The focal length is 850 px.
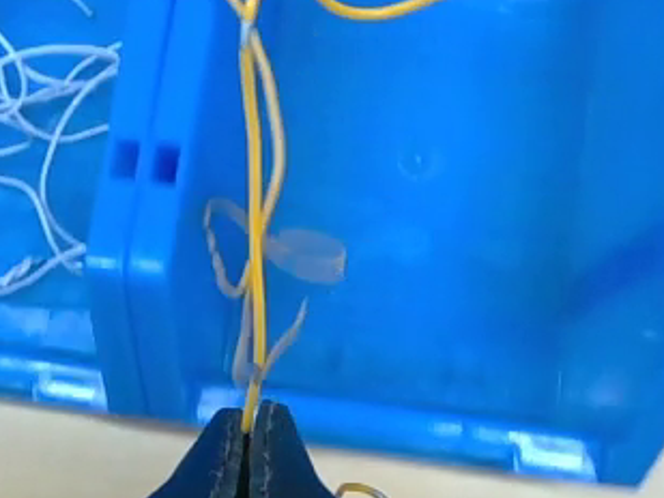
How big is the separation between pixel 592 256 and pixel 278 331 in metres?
0.115

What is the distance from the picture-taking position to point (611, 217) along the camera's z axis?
284 millimetres

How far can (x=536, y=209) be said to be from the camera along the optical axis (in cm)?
33.1

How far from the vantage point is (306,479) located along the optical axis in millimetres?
104

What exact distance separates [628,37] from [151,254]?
0.594ft

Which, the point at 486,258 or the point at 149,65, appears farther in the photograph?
the point at 486,258

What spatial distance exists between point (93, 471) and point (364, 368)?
0.109 m

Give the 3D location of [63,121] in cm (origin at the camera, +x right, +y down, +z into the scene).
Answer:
(-10.5, -5.0, 33.1)

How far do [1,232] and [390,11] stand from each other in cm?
17.5

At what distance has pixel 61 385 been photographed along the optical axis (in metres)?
0.262

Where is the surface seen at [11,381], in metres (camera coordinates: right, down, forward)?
(-0.102, 0.042, 0.263)

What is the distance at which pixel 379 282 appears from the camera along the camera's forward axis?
0.324 metres

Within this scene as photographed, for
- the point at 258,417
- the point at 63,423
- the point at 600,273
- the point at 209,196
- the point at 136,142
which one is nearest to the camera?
the point at 258,417

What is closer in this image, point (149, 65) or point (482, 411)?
point (149, 65)

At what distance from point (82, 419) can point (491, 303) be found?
16.0 centimetres

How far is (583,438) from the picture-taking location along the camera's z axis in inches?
10.16

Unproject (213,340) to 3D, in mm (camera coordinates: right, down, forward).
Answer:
(-39, 30, 275)

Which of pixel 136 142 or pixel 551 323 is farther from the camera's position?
pixel 551 323

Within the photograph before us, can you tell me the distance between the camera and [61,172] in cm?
33.0

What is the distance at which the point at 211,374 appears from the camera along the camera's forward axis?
0.900 feet

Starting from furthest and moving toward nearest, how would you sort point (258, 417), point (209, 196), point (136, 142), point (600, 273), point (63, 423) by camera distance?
1. point (63, 423)
2. point (600, 273)
3. point (209, 196)
4. point (136, 142)
5. point (258, 417)

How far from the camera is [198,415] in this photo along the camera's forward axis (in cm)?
26.2

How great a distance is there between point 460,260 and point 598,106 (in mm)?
75
